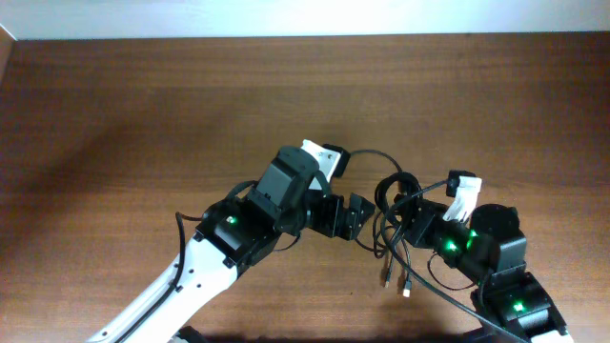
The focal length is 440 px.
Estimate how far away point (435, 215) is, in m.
0.627
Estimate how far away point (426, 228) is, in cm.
63.2
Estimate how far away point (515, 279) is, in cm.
56.6
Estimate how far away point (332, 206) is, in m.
0.623
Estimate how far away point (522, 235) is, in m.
0.521
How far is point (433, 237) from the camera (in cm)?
64.4
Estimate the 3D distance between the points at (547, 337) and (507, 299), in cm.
5.7
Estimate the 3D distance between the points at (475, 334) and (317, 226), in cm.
31.9
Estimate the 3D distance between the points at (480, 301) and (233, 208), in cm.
33.4
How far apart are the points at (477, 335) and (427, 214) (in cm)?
23.4
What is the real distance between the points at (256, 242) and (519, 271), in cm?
33.8
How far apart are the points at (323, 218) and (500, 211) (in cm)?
23.7
